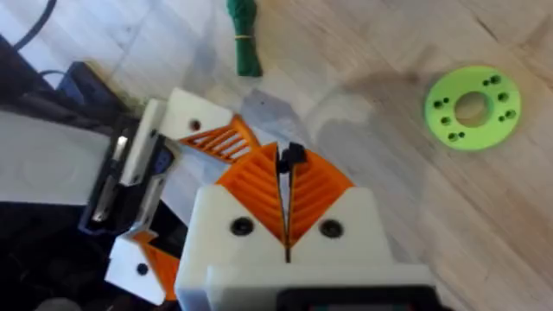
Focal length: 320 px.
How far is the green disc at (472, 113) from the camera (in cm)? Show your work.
Real span ≈ 8.9 cm
Edge pixels: (472, 66), (472, 149)
Span in pixels = 149 - 66 = 83 px
Distance = focal length * real span / span in pixels = 320 * 8.9 / 83 = 34.3 cm
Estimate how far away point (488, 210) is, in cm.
36.8
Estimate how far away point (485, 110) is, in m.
0.34
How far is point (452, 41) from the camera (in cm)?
35.0
